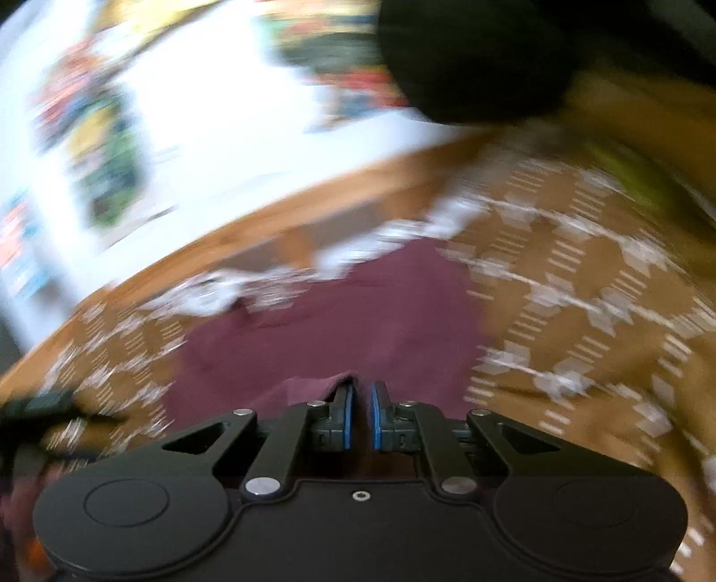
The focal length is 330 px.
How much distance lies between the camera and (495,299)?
292 mm

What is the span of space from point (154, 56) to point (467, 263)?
28.90 inches

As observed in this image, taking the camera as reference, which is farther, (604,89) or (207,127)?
(207,127)

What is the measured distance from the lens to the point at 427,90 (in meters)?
0.274

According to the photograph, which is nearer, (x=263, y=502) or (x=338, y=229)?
(x=263, y=502)

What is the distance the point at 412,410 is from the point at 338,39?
629mm

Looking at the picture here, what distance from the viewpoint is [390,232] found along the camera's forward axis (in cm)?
50.3

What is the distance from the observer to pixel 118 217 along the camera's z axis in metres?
0.596

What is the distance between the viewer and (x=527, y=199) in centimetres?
29.3

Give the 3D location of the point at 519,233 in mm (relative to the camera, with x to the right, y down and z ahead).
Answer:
(154, -74, 296)

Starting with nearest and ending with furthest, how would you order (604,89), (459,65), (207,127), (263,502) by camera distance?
1. (263,502)
2. (459,65)
3. (604,89)
4. (207,127)

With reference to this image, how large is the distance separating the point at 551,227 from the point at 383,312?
0.185 meters

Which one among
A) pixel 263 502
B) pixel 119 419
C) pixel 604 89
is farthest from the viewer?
pixel 119 419

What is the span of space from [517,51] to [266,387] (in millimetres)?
423

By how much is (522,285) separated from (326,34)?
54.7 centimetres

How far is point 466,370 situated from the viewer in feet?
0.843

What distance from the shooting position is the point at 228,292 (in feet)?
1.823

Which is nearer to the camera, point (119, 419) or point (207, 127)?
point (119, 419)

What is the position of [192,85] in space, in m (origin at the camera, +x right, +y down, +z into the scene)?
(-0.334, -0.440, 0.487)

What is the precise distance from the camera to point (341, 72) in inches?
19.24

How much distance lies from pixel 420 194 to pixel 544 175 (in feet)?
0.843

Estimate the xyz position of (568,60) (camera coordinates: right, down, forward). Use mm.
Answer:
(194, -234, 203)

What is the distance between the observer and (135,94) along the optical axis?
478mm
